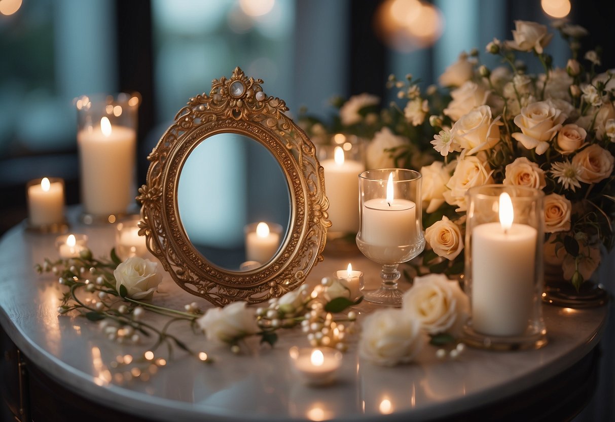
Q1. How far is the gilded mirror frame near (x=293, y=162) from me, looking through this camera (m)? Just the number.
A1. 1.079

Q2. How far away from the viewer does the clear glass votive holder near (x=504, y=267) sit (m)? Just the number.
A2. 0.936

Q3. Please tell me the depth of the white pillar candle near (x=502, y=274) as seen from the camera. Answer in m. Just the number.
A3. 0.938

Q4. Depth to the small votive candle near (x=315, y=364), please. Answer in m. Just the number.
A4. 0.905

